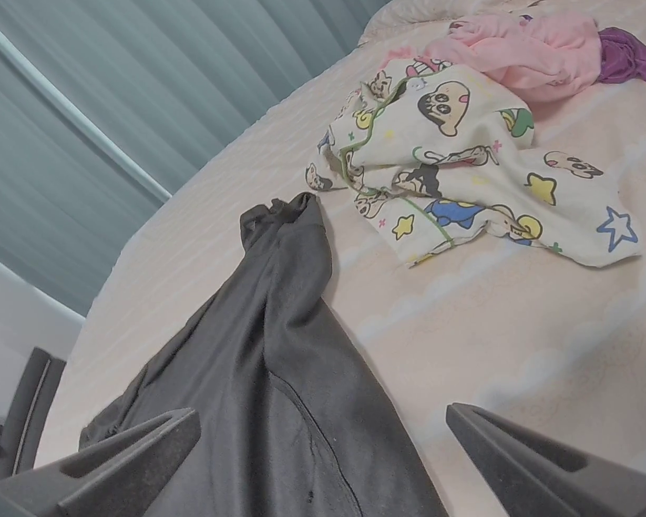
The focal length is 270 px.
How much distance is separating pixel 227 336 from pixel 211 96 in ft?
4.62

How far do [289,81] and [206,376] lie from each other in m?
1.45

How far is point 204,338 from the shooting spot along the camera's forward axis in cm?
29.4

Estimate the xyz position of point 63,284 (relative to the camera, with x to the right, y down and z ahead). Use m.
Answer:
(-2.144, 0.179, 1.694)

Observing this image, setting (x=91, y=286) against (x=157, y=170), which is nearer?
(x=157, y=170)

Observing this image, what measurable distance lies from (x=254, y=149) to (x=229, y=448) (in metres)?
0.74

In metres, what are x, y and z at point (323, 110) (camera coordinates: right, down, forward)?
(0.001, -0.339, 0.586)

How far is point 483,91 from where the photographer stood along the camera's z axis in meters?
0.18

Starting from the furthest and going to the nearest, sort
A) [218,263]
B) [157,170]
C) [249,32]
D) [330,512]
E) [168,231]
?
[157,170] → [249,32] → [168,231] → [218,263] → [330,512]

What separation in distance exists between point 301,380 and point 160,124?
1.58 m

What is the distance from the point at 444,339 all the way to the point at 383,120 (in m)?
0.17

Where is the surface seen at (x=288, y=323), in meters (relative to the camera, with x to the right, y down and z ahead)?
(-0.027, 0.051, 0.210)

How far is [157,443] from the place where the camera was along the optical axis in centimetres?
5.9

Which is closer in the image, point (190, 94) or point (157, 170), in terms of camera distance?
point (190, 94)

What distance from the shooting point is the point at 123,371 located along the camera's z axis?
388 mm

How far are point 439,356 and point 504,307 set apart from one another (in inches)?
1.96

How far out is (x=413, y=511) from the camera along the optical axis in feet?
0.33

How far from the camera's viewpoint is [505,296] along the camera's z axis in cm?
14.8

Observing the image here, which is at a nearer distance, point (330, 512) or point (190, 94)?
point (330, 512)

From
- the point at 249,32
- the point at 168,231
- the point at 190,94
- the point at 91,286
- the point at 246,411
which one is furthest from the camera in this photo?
the point at 91,286

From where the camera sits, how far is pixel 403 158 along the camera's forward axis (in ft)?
0.67

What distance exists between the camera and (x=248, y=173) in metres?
0.60

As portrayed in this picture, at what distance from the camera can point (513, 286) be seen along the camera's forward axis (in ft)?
0.49
